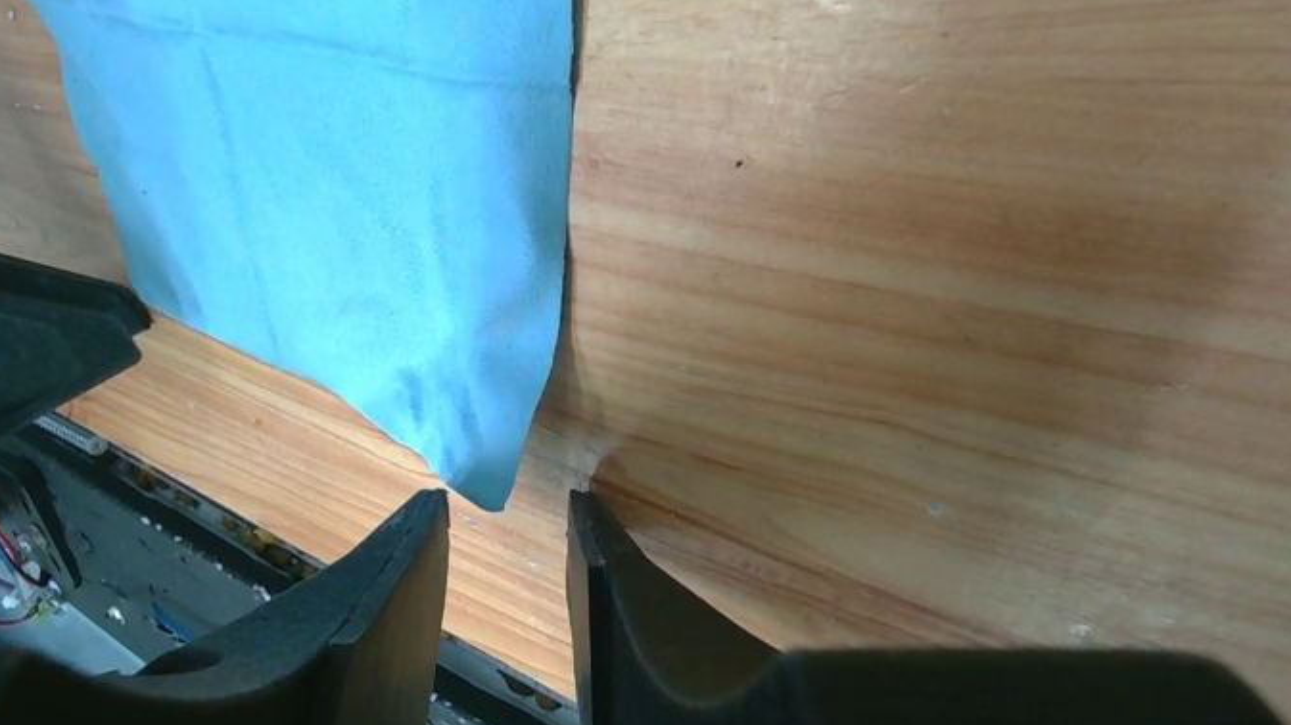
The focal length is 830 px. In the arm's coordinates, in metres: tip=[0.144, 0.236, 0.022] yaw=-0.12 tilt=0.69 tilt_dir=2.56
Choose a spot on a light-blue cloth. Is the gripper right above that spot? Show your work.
Light-blue cloth: pixel (317, 94)
Where the gripper would land: (541, 484)
Offset right in the picture ≈ -0.045 m
Offset up in the picture ≈ 0.066 m
Picture right, in the arm's axes = (cos(yaw), sin(yaw)) = (cos(-0.12), sin(-0.12)) = (0.993, -0.120)
Picture up, in the arm's axes = (-sin(yaw), cos(yaw)) = (0.120, 0.993)
Move = offset right × picture right + offset up × picture up = -0.045 × (0.993, -0.120) + 0.066 × (0.120, 0.993) = (-0.037, 0.071) m
Target = tip + move = (0.144, 0.236) + (-0.037, 0.071) = (0.107, 0.307) m
Length of the move = √((-0.037)² + 0.071²) = 0.080 m
Lined up (within 0.02 m)? 0.080 ≥ 0.02, so no
